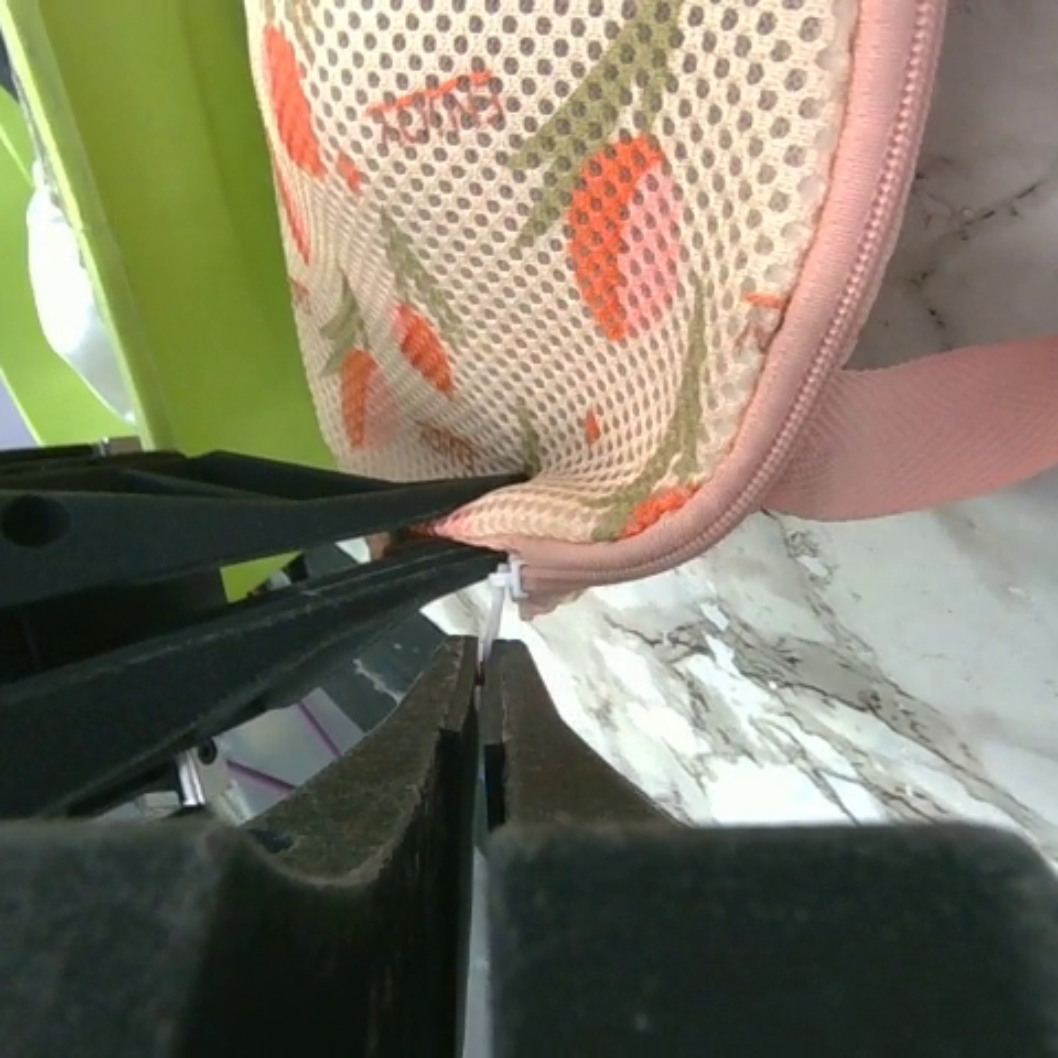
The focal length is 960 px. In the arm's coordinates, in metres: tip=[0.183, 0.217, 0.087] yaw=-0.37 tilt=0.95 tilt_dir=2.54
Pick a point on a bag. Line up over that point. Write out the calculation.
Bag: at (594, 177)
Going straight down, the gripper lands at: (802, 480)
Offset right in the image ≈ -0.007 m
Offset up in the image ≈ 0.066 m
Image right, in the arm's axes = (cos(yaw), sin(yaw)) = (cos(-0.37), sin(-0.37)) = (0.932, -0.362)
Image up, in the arm's axes = (-sin(yaw), cos(yaw)) = (0.362, 0.932)
Move = offset right × image right + offset up × image up = -0.007 × (0.932, -0.362) + 0.066 × (0.362, 0.932) = (0.017, 0.064) m
Goal = tip + move = (0.183, 0.217) + (0.017, 0.064) = (0.200, 0.281) m
Distance to move = √(0.017² + 0.064²) = 0.066 m
Lined up already (within 0.02 m)? 0.066 ≥ 0.02, so no
